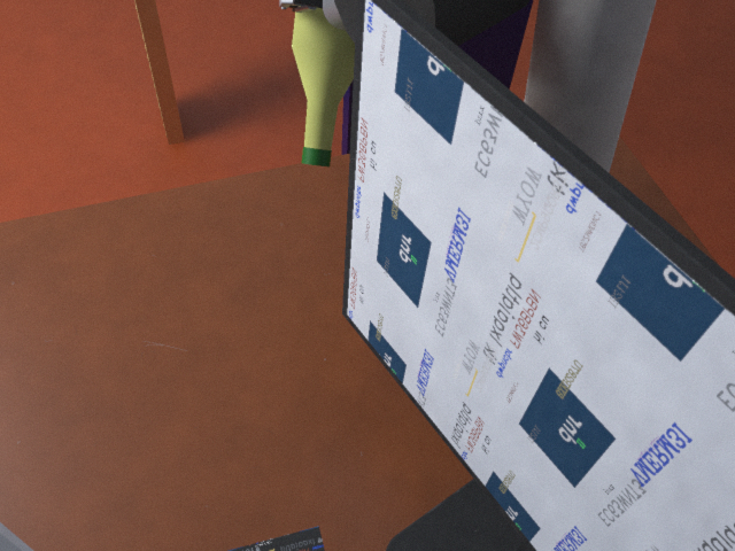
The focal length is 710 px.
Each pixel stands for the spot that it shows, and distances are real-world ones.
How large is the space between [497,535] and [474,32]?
471 millimetres

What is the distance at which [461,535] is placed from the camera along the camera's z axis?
0.687 metres

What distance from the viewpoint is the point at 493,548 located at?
0.682 m

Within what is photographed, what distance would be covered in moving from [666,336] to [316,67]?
1.564 ft

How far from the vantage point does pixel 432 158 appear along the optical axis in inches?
16.90

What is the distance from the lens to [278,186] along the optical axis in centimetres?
95.9

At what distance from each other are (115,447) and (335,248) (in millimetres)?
349

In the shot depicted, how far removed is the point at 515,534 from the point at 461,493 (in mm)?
64

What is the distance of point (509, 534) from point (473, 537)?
0.036 meters

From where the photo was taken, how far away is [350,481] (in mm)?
723

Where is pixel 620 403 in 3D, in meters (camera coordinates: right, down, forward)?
(0.137, 0.069, 0.381)

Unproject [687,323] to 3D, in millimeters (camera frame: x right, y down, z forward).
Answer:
(143, 21, 314)

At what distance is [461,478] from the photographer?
0.732 meters

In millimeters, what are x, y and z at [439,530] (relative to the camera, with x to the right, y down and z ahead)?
(70, 249, 689)

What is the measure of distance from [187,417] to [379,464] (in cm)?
21.0

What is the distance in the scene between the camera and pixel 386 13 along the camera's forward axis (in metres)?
0.401

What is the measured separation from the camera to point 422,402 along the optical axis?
0.624m

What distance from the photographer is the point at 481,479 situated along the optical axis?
58.9 centimetres
